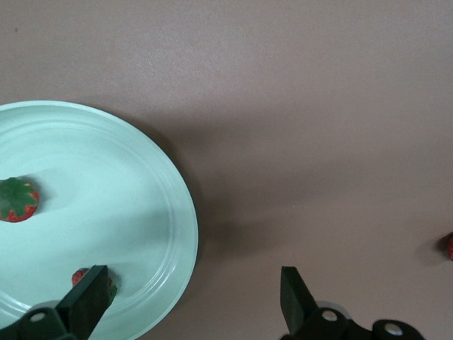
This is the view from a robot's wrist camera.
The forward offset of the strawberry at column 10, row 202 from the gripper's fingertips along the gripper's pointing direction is 3.6 centimeters.
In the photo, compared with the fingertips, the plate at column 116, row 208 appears higher.
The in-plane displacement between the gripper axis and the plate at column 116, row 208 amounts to 6.5 centimeters left and 2.1 centimeters up.
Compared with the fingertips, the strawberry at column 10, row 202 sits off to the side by 12.8 centimeters left.
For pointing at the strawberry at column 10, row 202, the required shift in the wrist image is up.
